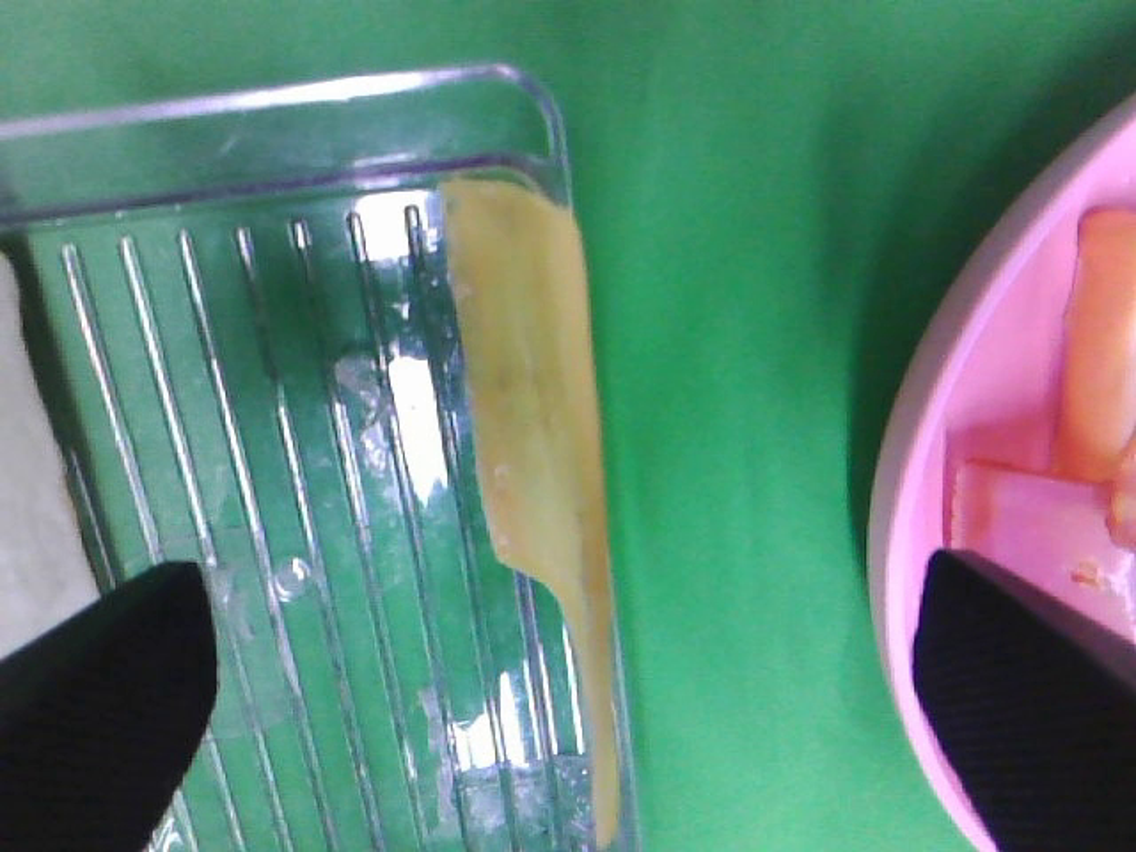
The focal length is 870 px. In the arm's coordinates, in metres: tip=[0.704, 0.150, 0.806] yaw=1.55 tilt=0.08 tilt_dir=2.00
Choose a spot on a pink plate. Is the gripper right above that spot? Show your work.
Pink plate: pixel (980, 386)
Spot straight below the gripper: (534, 426)
Error right in the image ~ 0.093 m
Error up in the image ~ 0.013 m
Image right, in the arm's axes = (cos(yaw), sin(yaw)) = (cos(1.55), sin(1.55)) = (0.021, 1.000)
Image up, in the arm's axes = (-sin(yaw), cos(yaw)) = (-1.000, 0.021)
Move = error right * image right + error up * image up = 0.093 * (0.021, 1.000) + 0.013 * (-1.000, 0.021) = (-0.011, 0.093) m
Goal = tip + move = (0.704, 0.150) + (-0.011, 0.093) = (0.693, 0.243) m
Distance to move = sqrt((-0.011)**2 + 0.093**2) = 0.094 m
Lined up (within 0.02 m)? 0.094 >= 0.02, so no
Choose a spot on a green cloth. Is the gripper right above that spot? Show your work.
Green cloth: pixel (794, 167)
Spot straight below the gripper: (534, 426)
Error right in the image ~ 0.052 m
Error up in the image ~ 0.055 m
Image right, in the arm's axes = (cos(yaw), sin(yaw)) = (cos(1.55), sin(1.55)) = (0.021, 1.000)
Image up, in the arm's axes = (-sin(yaw), cos(yaw)) = (-1.000, 0.021)
Move = error right * image right + error up * image up = 0.052 * (0.021, 1.000) + 0.055 * (-1.000, 0.021) = (-0.054, 0.053) m
Goal = tip + move = (0.704, 0.150) + (-0.054, 0.053) = (0.650, 0.203) m
Distance to move = sqrt((-0.054)**2 + 0.053**2) = 0.076 m
Lined up (within 0.02 m)? 0.076 >= 0.02, so no
